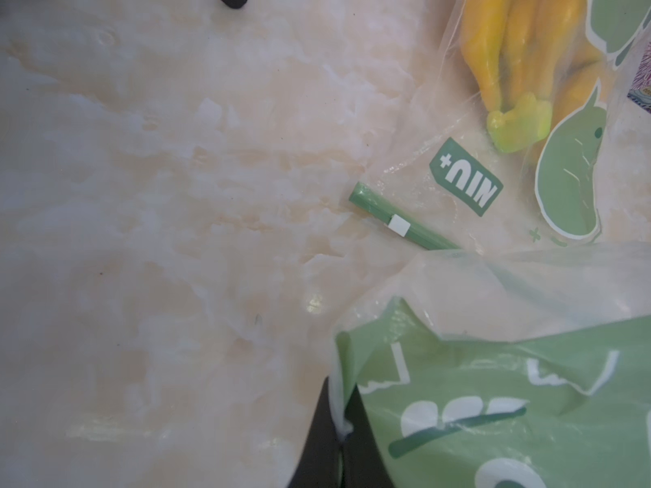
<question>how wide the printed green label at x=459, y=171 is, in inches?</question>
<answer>about 1in</answer>
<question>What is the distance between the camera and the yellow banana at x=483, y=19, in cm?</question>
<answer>about 20cm</answer>
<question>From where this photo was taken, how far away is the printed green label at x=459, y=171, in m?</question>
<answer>about 0.18m</answer>
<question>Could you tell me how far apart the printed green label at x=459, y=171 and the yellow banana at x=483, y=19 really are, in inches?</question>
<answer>about 5in</answer>
